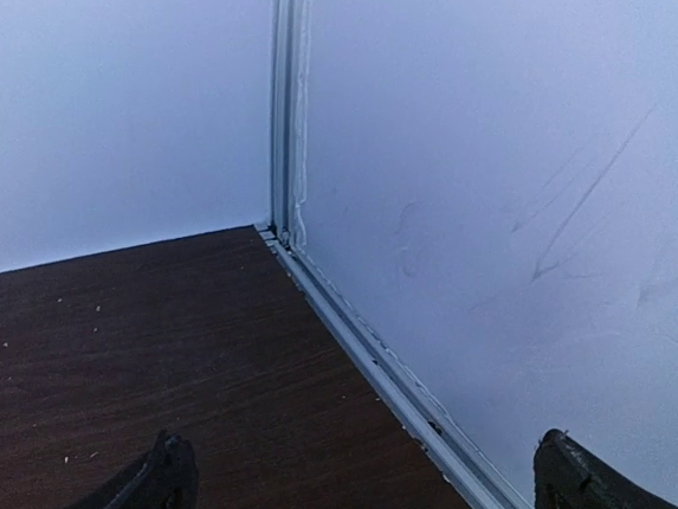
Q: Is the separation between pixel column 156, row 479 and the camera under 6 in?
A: yes
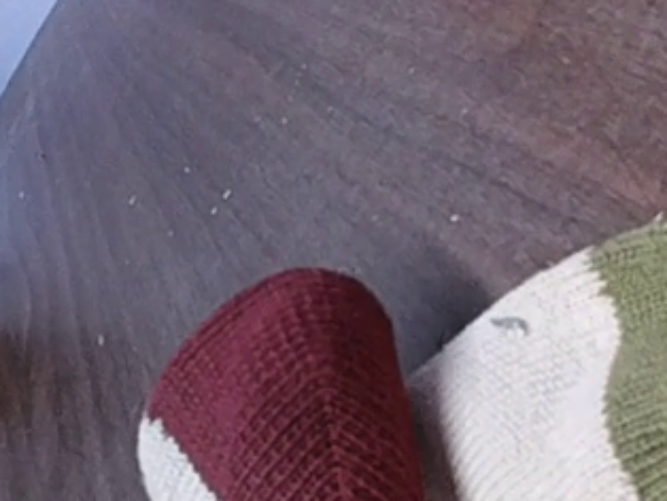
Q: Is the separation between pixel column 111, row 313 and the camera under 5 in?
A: no
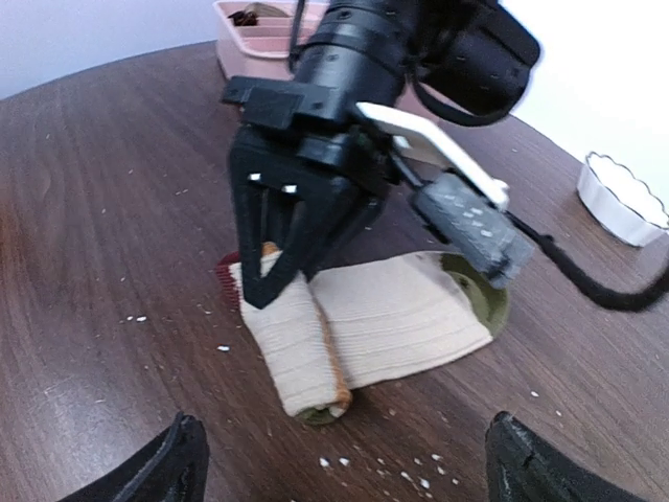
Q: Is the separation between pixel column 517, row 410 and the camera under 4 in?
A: no
